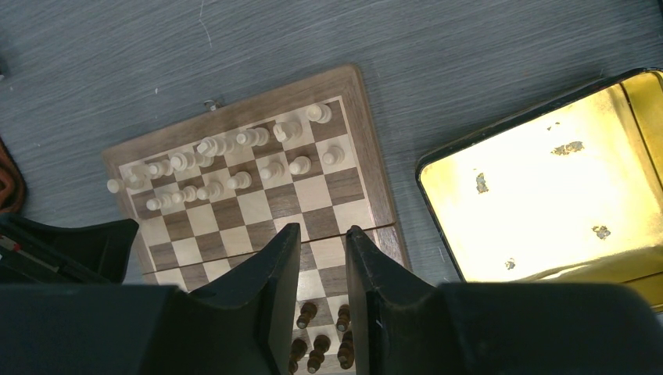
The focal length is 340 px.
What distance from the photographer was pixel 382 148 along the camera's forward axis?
0.32m

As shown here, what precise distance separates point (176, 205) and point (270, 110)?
145 mm

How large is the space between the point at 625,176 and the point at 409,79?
19.3 centimetres

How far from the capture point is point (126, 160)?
356mm

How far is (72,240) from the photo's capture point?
0.870 feet

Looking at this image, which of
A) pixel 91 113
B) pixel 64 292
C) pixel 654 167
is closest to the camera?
pixel 64 292

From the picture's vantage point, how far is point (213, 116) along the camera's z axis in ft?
1.06

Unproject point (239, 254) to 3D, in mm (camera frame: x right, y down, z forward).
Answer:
(-89, 64, 344)

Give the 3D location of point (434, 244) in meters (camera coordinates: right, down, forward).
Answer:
(0.102, 0.051, 0.322)

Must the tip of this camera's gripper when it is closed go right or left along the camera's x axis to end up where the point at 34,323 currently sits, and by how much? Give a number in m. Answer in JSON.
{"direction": "left", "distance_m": 0.025}

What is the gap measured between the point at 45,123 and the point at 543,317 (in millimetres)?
525

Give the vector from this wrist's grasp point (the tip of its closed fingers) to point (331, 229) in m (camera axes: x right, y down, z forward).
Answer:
(0.007, 0.017, 0.166)

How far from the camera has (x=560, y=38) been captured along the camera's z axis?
0.27 meters

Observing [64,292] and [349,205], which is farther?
[349,205]

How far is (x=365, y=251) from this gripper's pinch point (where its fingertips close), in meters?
0.04

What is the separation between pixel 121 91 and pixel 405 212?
33.2cm

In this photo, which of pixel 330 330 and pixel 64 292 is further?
pixel 330 330

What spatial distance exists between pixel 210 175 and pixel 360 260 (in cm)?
26.8

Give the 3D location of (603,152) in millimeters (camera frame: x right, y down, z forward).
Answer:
(225, -32, 272)

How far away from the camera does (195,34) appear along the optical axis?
33.8cm

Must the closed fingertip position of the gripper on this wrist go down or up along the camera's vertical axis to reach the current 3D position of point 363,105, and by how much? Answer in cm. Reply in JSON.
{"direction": "up", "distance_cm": 9.1}

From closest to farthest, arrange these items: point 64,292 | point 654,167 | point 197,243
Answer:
point 64,292 < point 654,167 < point 197,243

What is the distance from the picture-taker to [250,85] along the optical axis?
0.33 metres

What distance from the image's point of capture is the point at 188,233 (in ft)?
1.16

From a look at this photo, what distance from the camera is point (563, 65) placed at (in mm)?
270

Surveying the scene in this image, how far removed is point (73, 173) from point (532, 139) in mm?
497

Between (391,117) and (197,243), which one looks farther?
(197,243)
